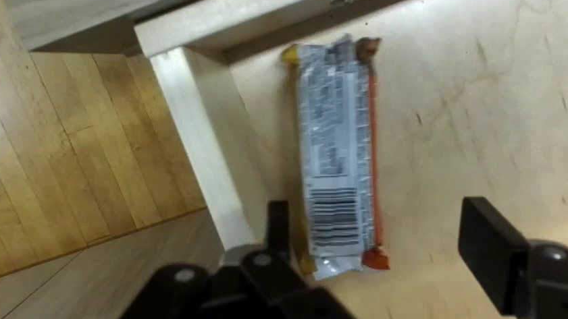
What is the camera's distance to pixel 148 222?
1028 mm

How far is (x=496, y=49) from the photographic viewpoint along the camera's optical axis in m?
0.255

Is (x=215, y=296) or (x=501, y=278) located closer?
(x=215, y=296)

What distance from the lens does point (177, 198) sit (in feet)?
3.322

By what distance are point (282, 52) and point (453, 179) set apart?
4.54 inches

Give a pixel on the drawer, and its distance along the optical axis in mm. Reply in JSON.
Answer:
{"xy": [512, 117], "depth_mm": 261}

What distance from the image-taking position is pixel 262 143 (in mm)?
271

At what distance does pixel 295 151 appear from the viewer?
0.271 m

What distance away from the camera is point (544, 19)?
0.251 metres

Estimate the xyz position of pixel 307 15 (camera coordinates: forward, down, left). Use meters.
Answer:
(0.230, -0.066, -0.011)

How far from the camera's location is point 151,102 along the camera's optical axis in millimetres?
977

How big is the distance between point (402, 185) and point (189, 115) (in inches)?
5.49

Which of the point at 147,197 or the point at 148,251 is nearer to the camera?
the point at 148,251

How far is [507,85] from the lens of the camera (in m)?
0.258

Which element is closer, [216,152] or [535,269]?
[535,269]

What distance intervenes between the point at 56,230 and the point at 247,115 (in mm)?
918

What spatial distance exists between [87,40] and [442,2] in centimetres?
17.3

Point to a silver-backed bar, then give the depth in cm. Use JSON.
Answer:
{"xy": [333, 151], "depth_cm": 24.1}

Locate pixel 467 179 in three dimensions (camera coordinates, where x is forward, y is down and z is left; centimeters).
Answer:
(26.9, 1.1, -10.0)
